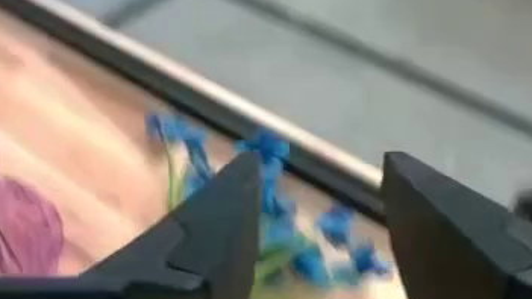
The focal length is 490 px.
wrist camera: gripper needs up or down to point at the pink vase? Down.
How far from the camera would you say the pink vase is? 10.4 inches.
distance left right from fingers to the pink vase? Left: 6.4 inches.
